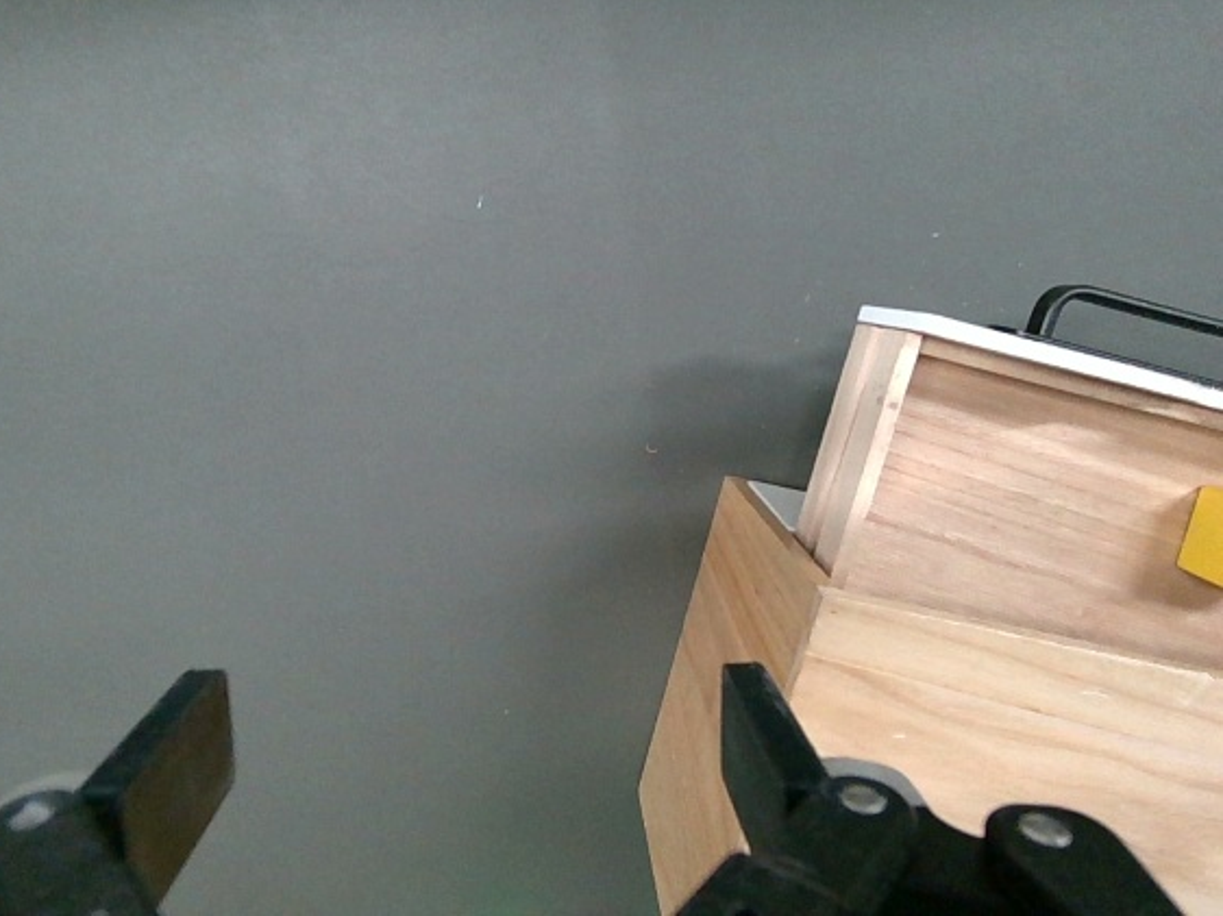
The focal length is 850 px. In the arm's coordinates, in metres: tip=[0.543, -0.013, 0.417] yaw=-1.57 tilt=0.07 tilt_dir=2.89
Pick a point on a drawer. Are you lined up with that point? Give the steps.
Drawer: pixel (1049, 503)
Going straight down, the gripper lands at: (529, 396)
Offset right in the image ≈ 0.293 m
Offset up in the image ≈ -0.047 m
Image right, in the arm's axes = (cos(yaw), sin(yaw)) = (cos(-1.57), sin(-1.57)) = (0.001, -1.000)
Image up, in the arm's axes = (-sin(yaw), cos(yaw)) = (1.000, 0.001)
Move = offset right × image right + offset up × image up = 0.293 × (0.001, -1.000) + (-0.047) × (1.000, 0.001) = (-0.047, -0.293) m
Goal = tip + move = (0.543, -0.013) + (-0.047, -0.293) = (0.496, -0.306) m
Length of the move = √((-0.047)² + (-0.293)²) = 0.297 m
Lined up (within 0.02 m)? 0.297 ≥ 0.02, so no
